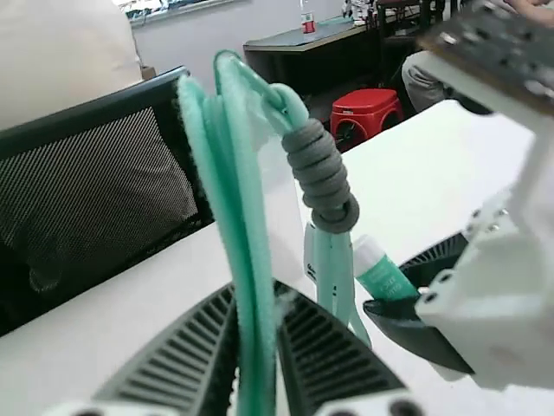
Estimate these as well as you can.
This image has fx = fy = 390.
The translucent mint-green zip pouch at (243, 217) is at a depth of 103 millimeters.
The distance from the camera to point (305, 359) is 94 millimeters.
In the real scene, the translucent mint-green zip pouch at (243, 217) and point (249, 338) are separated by 31 millimeters, point to point.
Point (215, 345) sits 103 millimeters from the camera.
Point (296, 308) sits 106 millimeters from the camera.
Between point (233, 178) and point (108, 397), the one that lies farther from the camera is point (233, 178).
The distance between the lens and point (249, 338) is 102 millimeters.
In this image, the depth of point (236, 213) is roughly 105 millimeters.
